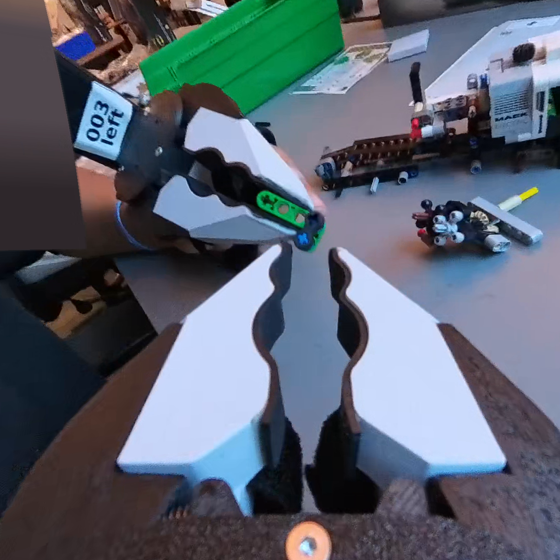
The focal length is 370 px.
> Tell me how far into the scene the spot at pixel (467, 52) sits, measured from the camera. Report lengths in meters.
0.422
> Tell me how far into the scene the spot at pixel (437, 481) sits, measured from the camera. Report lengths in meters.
0.059
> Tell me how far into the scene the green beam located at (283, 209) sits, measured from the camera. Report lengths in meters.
0.161
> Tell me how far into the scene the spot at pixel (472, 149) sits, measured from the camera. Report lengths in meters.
0.276
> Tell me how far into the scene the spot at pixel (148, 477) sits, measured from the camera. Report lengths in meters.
0.064
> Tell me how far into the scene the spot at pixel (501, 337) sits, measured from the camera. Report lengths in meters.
0.186
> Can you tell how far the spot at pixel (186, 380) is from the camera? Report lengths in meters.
0.081
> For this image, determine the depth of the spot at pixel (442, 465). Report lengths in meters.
0.060
